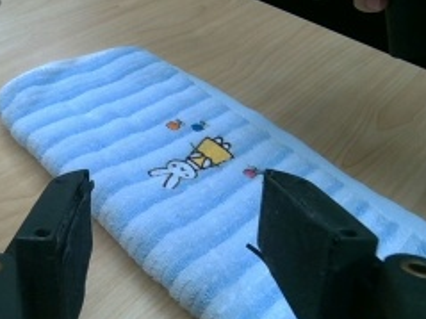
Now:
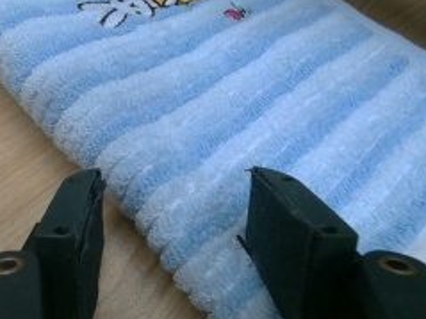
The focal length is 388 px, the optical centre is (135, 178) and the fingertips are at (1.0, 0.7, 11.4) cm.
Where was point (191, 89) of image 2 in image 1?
[226, 231]
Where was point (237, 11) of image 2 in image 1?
[252, 170]
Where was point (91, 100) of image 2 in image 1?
[166, 243]
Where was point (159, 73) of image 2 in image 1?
[205, 220]
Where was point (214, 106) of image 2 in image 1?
[242, 243]
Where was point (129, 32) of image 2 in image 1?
[183, 192]
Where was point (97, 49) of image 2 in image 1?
[165, 206]
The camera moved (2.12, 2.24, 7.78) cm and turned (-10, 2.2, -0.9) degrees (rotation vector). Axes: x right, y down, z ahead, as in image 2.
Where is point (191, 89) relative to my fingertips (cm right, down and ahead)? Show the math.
Same point in image 1: (226, 231)
Lens distortion: small
With the camera's turn undone = (226, 231) rotated by (10, -2.2, 0.9) degrees = (209, 164)
Parallax in y = 164 - 89 = 75 px
Pixels from centre = 164 - 178 = -14 px
Depth = (focal length × move down - pixels from centre × move ahead) / parallax = (388 × 2.24 - (-14) × 7.78) / 75 = (869.12 - (-108.92)) / 75 = 978.04 / 75 = 13.0 cm
Right of the camera = (x - centre x) × depth / focal length = (191 - 135) × 13.0 / 388 = 1.9 cm
Down from the camera = (y - centre y) × depth / focal length = (89 - 178) × 13.0 / 388 = -3.0 cm
Offset = (right, down, depth) - fingertips = (1.9, -3.0, 13.0) - (1.0, 0.7, 11.4) = (0.9, -3.7, 1.6) cm
Would the fingertips close on that exact spot? no
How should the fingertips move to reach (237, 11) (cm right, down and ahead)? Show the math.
Same point in image 1: (252, 170)
Lens distortion: small
With the camera's turn undone = (252, 170) rotated by (10, -2.2, 0.9) degrees = (239, 104)
Parallax in y = 104 - 11 = 93 px
Pixels from centre = 104 - 178 = -74 px
Depth = (focal length × move down - pixels from centre × move ahead) / parallax = (388 × 2.24 - (-74) × 7.78) / 93 = (869.12 - (-575.72)) / 93 = 1444.84 / 93 = 15.5 cm
Right of the camera = (x - centre x) × depth / focal length = (237 - 135) × 15.5 / 388 = 4.1 cm
Down from the camera = (y - centre y) × depth / focal length = (11 - 178) × 15.5 / 388 = -6.7 cm
Offset = (right, down, depth) - fingertips = (4.1, -6.7, 15.5) - (1.0, 0.7, 11.4) = (3.1, -7.4, 4.1) cm
Would the fingertips close on that exact spot? no
